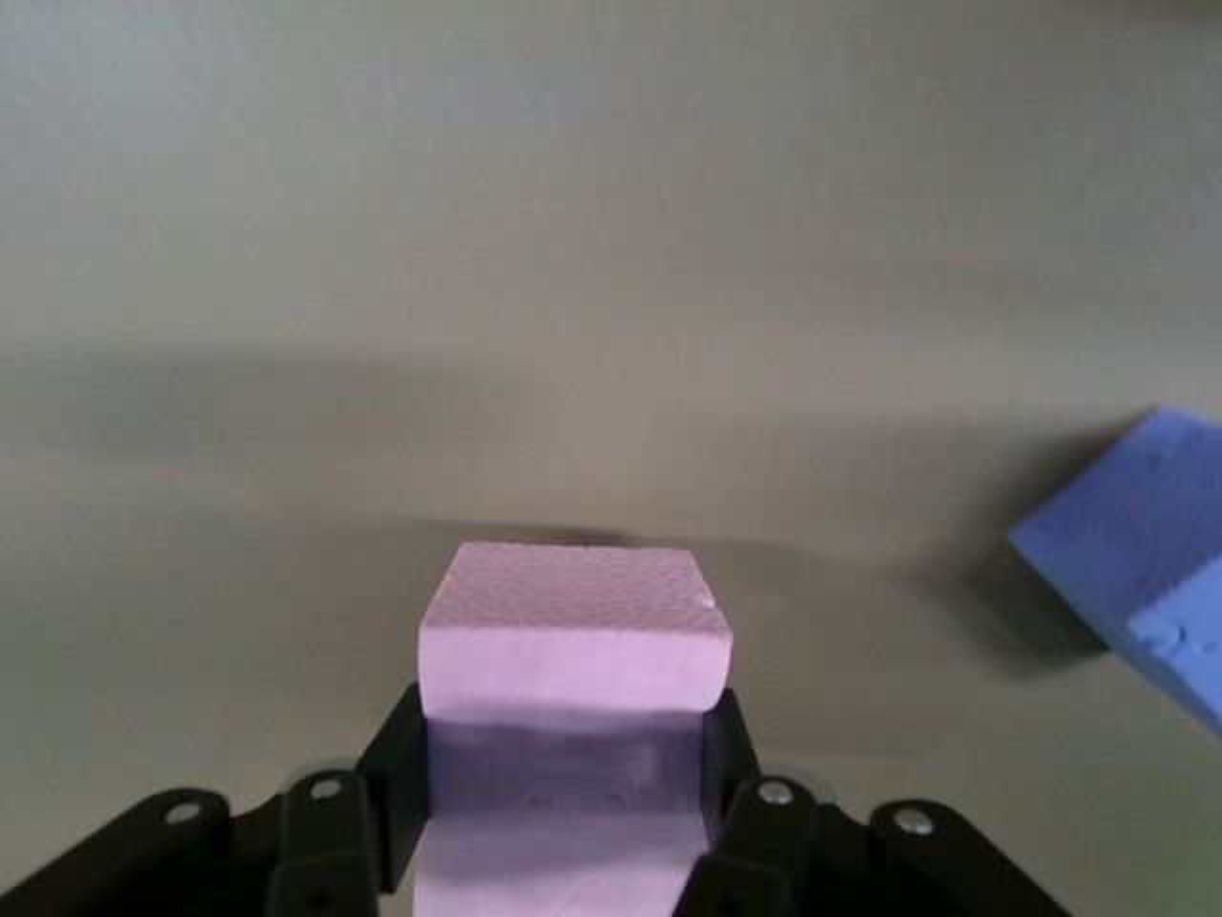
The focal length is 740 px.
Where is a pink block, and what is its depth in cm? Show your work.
Pixel: (575, 663)
Edge pixels: (430, 729), (699, 735)
Apparent span = √((699 - 430)² + (735 - 729)²) = 269 px
Actual span ≈ 5.2 cm
Distance from the camera = focal length × actual span / apparent span = 740 × 5.2 / 269 = 14.3 cm
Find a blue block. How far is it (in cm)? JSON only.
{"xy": [1127, 543], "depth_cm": 19.7}
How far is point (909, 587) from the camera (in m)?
0.239
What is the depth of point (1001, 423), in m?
0.225
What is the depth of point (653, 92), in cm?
19.8
